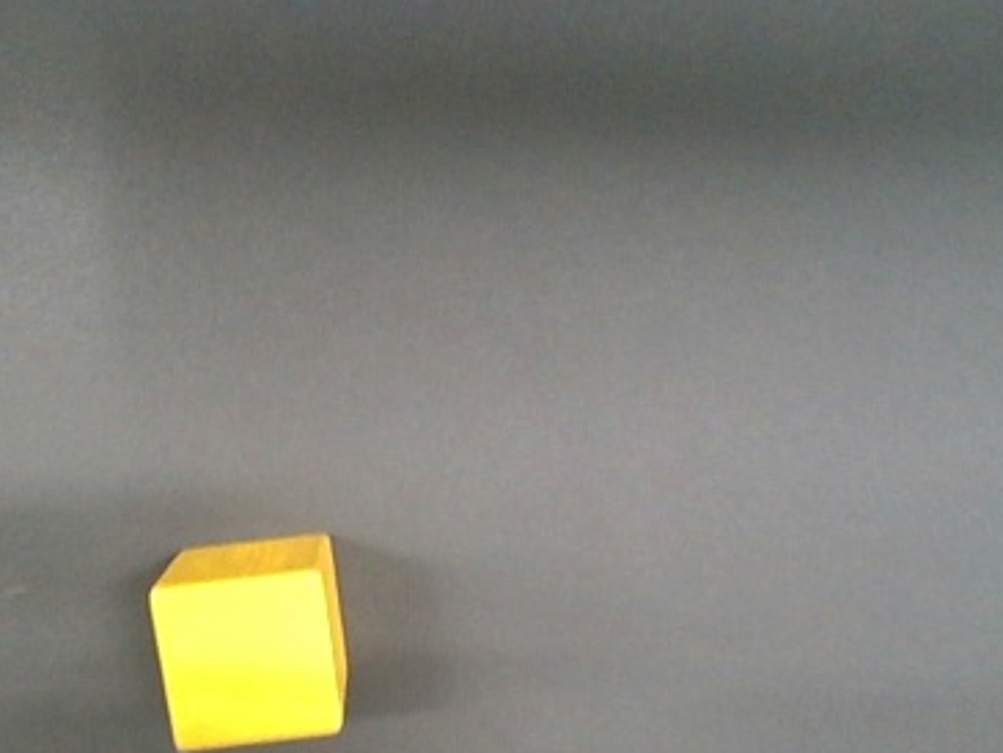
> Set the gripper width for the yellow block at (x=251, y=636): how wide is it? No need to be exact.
5 centimeters
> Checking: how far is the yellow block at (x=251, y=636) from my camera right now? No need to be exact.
30 centimeters
